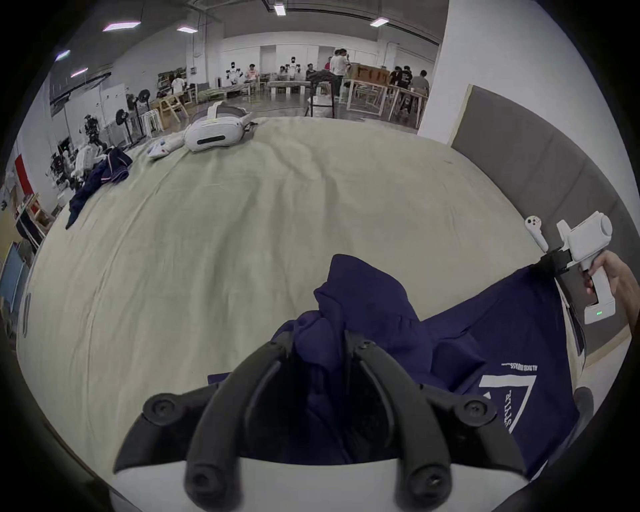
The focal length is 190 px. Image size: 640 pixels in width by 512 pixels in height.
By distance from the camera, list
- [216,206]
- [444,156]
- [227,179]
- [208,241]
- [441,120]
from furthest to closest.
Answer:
1. [441,120]
2. [444,156]
3. [227,179]
4. [216,206]
5. [208,241]

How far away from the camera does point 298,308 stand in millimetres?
172

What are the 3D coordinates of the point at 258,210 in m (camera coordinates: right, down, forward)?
(-0.085, -0.063, 0.245)

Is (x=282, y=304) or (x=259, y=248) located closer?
(x=282, y=304)

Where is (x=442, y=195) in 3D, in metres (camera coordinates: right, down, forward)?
(0.258, -0.131, 0.335)

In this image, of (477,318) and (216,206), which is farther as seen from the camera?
(216,206)

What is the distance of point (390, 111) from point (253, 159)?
169.15 inches

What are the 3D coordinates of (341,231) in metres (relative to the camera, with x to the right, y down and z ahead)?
(0.026, -0.031, 0.235)

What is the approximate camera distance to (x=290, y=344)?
0.319 feet

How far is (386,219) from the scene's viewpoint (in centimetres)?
25.9

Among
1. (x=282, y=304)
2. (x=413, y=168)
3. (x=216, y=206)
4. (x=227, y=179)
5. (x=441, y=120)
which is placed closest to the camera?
(x=282, y=304)

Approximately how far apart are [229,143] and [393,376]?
528 millimetres

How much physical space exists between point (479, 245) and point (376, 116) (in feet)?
13.09

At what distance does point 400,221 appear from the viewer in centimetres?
26.1

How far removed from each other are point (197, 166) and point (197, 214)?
0.592ft

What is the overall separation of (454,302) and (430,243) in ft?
0.30

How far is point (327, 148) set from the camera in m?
0.40

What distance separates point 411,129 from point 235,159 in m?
3.65

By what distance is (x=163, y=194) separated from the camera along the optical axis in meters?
0.26

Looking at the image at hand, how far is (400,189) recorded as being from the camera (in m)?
0.32

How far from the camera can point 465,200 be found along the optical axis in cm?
34.6

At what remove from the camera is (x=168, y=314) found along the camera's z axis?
148 millimetres

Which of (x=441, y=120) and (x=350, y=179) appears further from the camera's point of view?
(x=441, y=120)
